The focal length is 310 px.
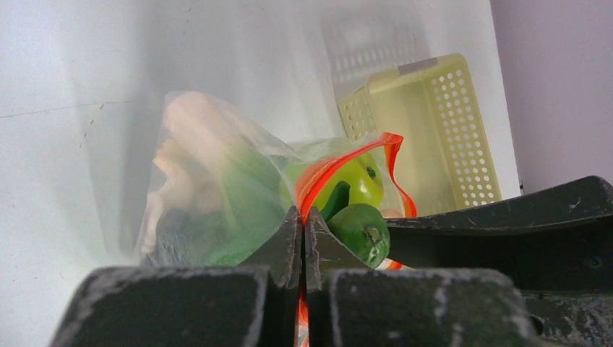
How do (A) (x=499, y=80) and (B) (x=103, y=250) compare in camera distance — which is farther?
(A) (x=499, y=80)

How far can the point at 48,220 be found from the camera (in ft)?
1.008

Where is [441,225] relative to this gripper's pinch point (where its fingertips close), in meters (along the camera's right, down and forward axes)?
(0.068, 0.006, 0.005)

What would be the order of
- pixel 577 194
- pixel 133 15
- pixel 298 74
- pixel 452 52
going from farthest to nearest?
pixel 452 52 → pixel 298 74 → pixel 133 15 → pixel 577 194

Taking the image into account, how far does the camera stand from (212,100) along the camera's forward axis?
1.266ft

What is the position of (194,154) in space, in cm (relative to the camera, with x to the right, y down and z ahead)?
(-13.7, -2.3, 37.0)

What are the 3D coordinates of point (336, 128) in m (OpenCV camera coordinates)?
(0.042, -0.069, 0.468)

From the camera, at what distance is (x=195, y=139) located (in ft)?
1.216

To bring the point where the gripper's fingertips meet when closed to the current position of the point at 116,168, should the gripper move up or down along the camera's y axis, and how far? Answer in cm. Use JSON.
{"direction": "up", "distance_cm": 2.5}

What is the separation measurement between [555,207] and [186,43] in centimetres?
39.2

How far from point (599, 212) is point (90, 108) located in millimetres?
414

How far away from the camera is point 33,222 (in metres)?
0.302

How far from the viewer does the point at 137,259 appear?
1.118 feet

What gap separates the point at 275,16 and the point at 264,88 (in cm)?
10.6

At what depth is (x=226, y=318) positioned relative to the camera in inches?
1.21

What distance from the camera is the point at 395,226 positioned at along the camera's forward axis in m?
0.158

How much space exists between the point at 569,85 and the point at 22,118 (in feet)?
2.911

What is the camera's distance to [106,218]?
33.0 centimetres

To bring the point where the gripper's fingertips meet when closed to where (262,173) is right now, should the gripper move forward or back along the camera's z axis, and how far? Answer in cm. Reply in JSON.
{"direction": "forward", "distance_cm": 24.3}

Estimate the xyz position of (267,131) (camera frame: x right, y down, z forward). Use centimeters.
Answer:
(-5.6, -5.6, 41.6)

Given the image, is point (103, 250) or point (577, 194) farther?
point (103, 250)

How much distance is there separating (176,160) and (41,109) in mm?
134

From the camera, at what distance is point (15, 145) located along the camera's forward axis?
0.298 metres

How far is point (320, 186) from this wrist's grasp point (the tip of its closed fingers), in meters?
0.015

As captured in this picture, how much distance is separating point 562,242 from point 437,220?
5.1 cm

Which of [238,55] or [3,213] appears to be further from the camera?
[238,55]

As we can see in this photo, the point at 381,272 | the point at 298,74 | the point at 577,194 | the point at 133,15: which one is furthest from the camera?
the point at 298,74
